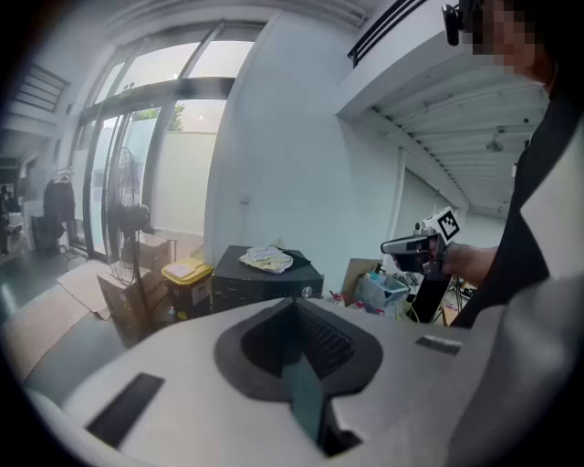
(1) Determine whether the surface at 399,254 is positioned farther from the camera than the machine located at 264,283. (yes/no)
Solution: No.
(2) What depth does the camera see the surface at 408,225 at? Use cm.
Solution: 211.0 cm.
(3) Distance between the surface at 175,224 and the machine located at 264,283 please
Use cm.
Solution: 156.8 cm.
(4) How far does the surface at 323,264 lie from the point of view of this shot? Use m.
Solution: 1.575 m.
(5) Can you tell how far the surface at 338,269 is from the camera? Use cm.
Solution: 165.5 cm.
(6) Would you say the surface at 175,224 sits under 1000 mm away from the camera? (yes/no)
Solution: No.
